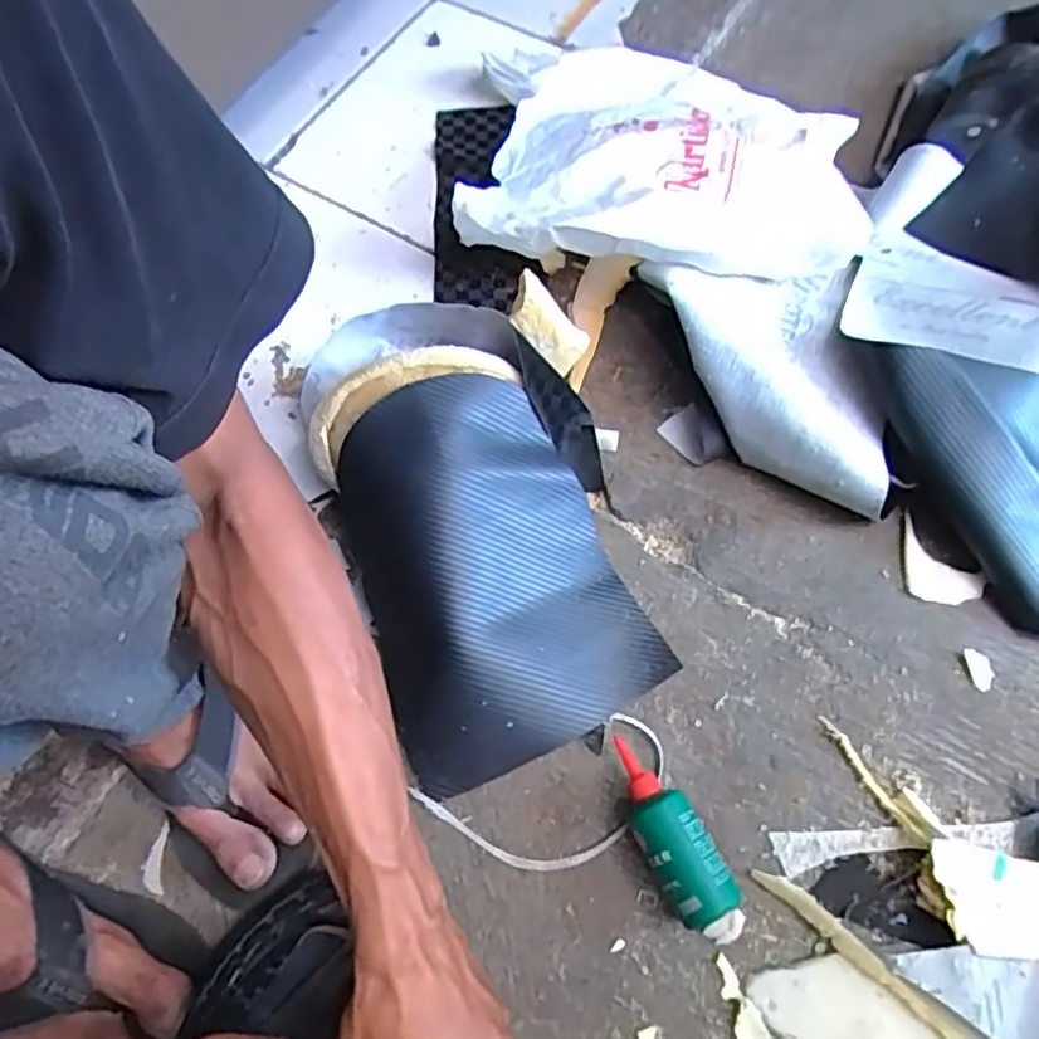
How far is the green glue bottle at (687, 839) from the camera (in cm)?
48.5
